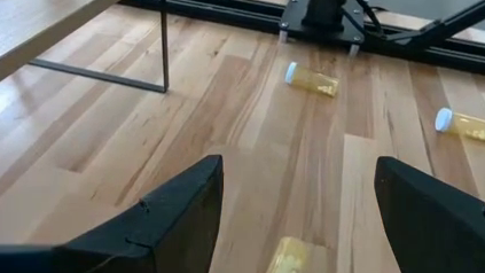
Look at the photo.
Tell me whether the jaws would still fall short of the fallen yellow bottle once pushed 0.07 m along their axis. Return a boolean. true
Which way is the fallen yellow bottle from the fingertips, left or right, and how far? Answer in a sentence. The side-to-side move that centers the gripper on the fallen yellow bottle is 0.002 m to the left.
